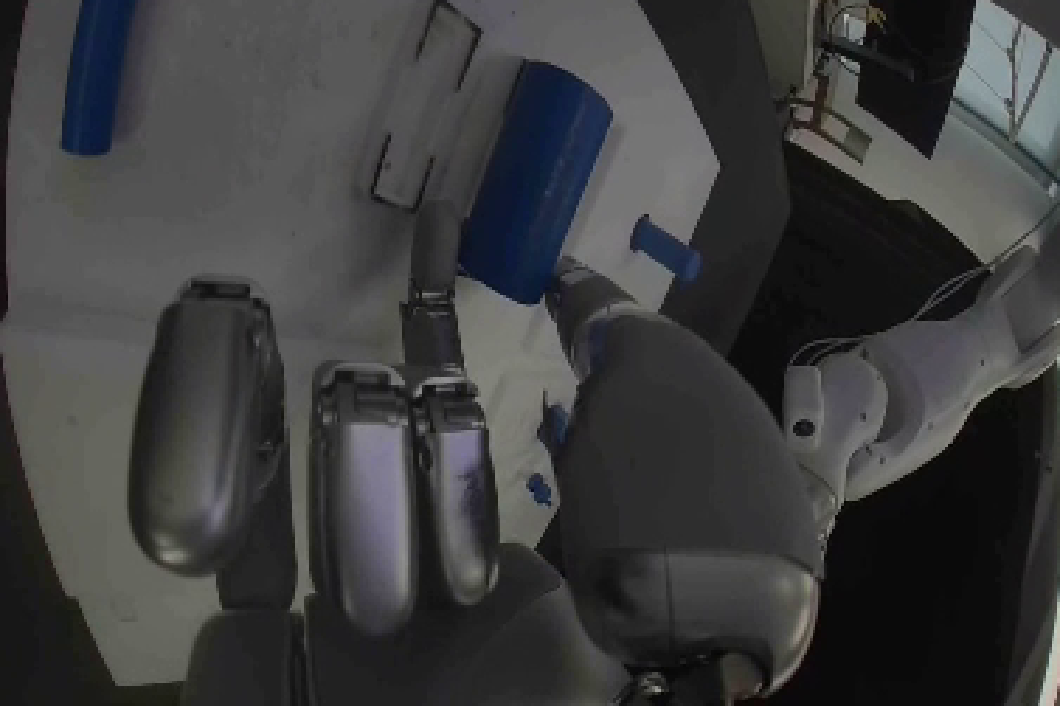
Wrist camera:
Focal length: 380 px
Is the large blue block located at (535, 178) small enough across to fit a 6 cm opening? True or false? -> true
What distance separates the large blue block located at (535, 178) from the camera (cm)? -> Close to 11.9 cm.
